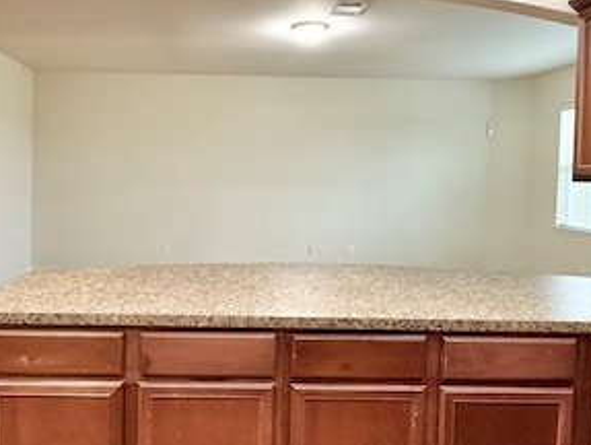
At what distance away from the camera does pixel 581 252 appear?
22.9ft

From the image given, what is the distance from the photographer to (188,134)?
7.66m

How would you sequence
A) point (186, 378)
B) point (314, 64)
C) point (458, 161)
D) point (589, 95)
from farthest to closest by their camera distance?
point (458, 161) > point (314, 64) > point (589, 95) > point (186, 378)

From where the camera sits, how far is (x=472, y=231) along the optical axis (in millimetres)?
8419

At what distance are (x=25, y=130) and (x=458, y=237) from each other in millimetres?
5573

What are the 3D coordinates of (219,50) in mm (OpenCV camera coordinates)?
(-765, -1691, 6032)

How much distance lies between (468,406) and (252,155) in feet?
19.5

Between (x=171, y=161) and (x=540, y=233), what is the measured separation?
4.47 m

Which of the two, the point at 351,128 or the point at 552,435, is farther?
the point at 351,128

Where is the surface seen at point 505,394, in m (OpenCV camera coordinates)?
(0.67, 0.56, 2.17)

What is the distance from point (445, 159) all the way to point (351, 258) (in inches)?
68.3

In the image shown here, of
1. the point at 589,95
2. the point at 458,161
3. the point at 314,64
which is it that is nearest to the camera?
the point at 589,95

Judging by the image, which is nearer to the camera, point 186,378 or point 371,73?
point 186,378

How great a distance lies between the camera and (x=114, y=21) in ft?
15.7

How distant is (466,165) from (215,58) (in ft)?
11.9

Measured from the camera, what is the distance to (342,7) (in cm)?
425

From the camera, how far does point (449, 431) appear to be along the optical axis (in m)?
2.16

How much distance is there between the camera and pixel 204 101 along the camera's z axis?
301 inches

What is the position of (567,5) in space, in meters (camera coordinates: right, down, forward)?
(1.12, -0.92, 2.75)

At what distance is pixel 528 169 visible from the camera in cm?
805

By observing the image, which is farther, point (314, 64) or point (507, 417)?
point (314, 64)

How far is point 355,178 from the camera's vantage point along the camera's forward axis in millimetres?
8056

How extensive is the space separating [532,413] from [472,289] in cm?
55
